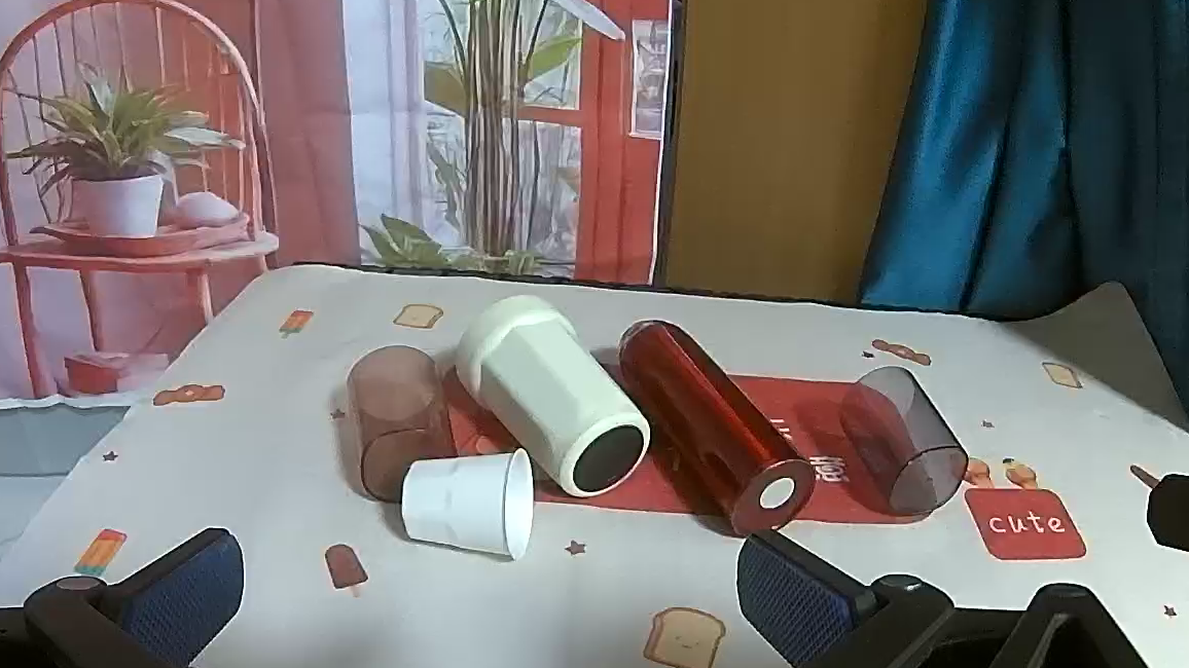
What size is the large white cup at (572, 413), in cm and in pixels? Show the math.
True span ≈ 15.3 cm
Endpoints: (479, 315), (629, 472)
Span in the image = √((629 − 479)² + (472 − 315)²) = 217 px
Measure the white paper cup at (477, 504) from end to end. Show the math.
True span ≈ 7.9 cm
Endpoints: (401, 504), (533, 504)
Span in the image = 533 − 401 = 132 px
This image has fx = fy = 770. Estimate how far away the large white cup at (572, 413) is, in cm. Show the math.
Depth = focal length × true span / span in the image = 770 × 15.3 / 217 = 54.3 cm
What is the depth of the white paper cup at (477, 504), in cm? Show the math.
Depth = focal length × true span / span in the image = 770 × 7.9 / 132 = 46.1 cm
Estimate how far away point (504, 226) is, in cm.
98.2
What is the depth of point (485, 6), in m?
0.839
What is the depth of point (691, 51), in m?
0.839
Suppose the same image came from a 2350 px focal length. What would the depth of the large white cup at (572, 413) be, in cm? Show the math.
Depth = focal length × true span / span in the image = 2350 × 15.3 / 217 = 165.7 cm
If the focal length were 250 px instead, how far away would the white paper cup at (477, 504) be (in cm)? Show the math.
Depth = focal length × true span / span in the image = 250 × 7.9 / 132 = 15.0 cm
